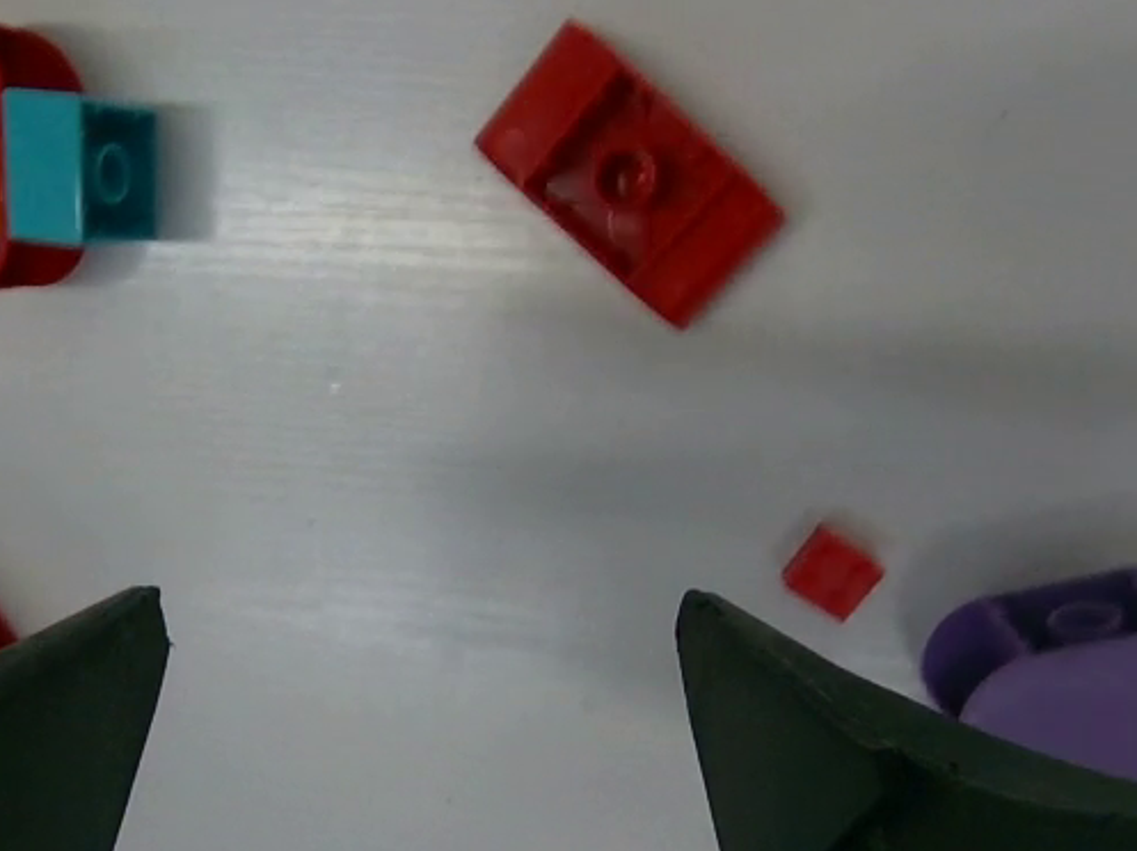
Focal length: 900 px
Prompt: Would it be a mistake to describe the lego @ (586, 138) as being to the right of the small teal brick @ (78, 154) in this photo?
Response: no

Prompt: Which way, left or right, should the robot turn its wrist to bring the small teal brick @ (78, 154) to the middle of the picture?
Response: left

